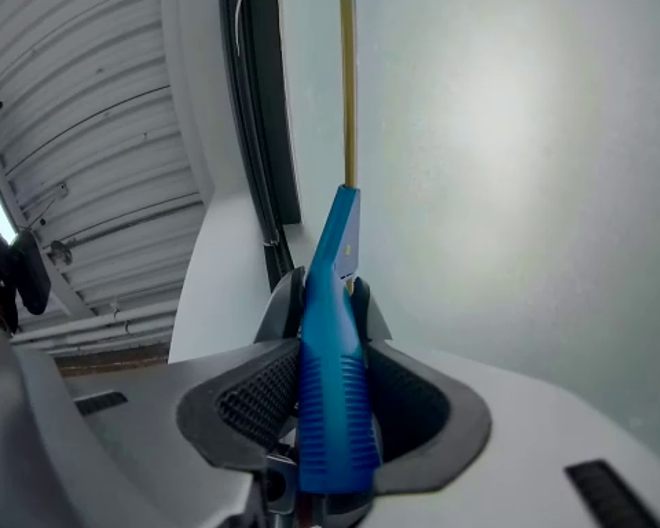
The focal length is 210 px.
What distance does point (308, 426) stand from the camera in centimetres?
7.4

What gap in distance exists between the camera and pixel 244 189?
1.021m

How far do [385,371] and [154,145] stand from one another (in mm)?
1702

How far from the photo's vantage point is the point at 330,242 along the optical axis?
120mm

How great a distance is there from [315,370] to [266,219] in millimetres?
442

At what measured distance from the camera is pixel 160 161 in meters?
1.079

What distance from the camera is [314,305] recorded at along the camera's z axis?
105 millimetres

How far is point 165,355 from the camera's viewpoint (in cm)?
150.9

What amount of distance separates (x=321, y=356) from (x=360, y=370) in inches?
0.75

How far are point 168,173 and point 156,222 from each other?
400 millimetres

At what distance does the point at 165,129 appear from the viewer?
973 millimetres

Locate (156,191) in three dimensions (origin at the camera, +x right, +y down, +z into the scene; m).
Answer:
(-1.252, -0.486, 1.184)

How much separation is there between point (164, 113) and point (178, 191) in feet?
1.786

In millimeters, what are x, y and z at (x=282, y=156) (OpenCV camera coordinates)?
(-109, -241, 424)

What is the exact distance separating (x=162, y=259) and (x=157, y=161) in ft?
2.666

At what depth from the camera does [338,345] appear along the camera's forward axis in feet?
0.303

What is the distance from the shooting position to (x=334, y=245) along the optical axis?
119 mm

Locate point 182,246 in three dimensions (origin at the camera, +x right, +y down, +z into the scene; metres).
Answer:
(-1.215, -0.120, 1.507)
